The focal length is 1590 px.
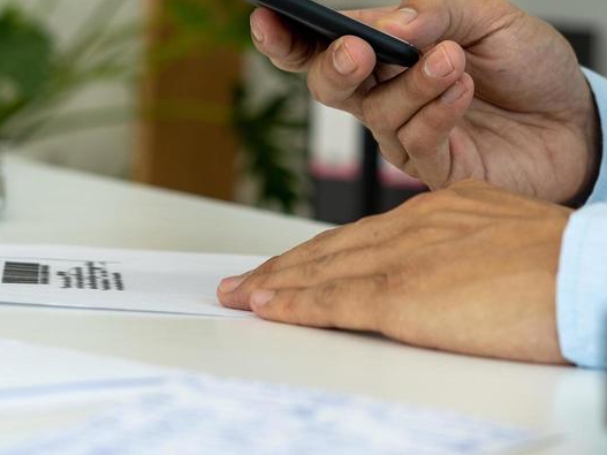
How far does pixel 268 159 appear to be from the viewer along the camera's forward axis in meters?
2.88

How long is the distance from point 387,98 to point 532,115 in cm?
15

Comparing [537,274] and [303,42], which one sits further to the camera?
[303,42]

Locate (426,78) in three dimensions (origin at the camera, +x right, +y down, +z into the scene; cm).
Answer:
(7, -8, 90)

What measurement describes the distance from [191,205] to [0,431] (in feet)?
2.63

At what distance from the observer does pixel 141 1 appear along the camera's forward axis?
10.7ft

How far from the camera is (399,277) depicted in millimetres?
698

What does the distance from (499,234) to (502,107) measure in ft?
1.27

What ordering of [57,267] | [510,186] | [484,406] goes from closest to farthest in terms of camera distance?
[484,406] → [57,267] → [510,186]

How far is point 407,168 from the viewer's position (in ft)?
3.40

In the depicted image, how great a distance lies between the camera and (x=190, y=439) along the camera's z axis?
18.1 inches

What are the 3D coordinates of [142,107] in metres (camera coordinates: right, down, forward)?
(-0.29, -0.22, 2.89)

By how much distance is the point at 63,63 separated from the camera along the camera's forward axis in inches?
115

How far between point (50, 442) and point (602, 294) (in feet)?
0.88

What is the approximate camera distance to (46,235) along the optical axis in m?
1.04

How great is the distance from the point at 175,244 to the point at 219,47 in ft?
6.88

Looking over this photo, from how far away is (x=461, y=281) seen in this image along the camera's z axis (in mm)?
670

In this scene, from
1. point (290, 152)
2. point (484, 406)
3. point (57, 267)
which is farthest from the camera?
point (290, 152)

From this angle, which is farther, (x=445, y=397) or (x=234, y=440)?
(x=445, y=397)

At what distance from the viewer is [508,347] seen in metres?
0.66

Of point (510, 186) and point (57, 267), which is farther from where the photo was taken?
point (510, 186)

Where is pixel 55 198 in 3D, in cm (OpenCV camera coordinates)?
(-20, -2, 128)

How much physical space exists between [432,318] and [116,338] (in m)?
0.13
